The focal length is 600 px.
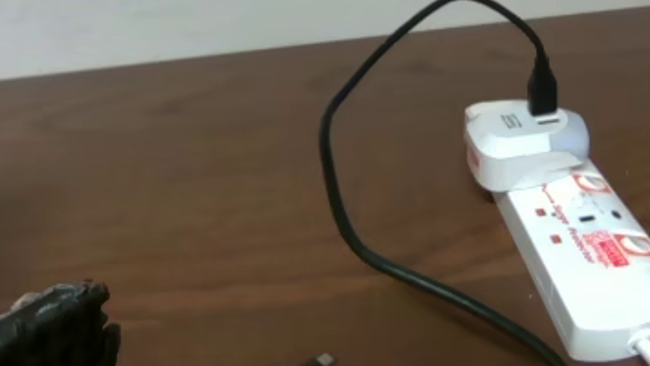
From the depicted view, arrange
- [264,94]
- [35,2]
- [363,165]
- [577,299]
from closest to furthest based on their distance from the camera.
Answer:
[577,299], [363,165], [264,94], [35,2]

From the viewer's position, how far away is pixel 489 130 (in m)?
0.34

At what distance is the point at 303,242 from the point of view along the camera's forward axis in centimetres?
36.6

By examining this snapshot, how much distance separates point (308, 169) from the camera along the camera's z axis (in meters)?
0.43

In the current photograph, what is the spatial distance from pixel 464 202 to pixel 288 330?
0.450 ft

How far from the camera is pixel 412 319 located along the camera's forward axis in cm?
30.8

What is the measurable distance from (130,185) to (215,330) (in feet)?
0.53

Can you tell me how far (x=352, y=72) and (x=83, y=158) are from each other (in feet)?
0.78

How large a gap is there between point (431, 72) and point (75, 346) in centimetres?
46.9

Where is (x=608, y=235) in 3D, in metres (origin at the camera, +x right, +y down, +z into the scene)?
(0.149, 0.028, 0.302)

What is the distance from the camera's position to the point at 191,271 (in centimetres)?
36.0

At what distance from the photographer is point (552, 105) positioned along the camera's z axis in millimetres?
336

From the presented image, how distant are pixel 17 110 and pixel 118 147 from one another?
141 mm

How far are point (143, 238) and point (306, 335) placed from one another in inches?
5.46

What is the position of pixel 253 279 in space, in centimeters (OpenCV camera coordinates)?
(-3.9, 5.3, 34.8)

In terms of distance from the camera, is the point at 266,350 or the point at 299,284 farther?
the point at 299,284

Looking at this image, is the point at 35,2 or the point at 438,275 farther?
the point at 35,2

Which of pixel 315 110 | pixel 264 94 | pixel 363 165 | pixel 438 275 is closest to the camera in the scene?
pixel 438 275

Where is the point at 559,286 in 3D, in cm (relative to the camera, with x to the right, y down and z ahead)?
(11.4, 5.0, 28.4)

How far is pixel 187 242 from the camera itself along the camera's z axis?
0.38 metres

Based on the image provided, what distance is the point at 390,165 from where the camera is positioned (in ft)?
1.38

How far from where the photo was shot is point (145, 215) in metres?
0.41

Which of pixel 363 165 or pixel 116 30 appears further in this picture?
pixel 116 30
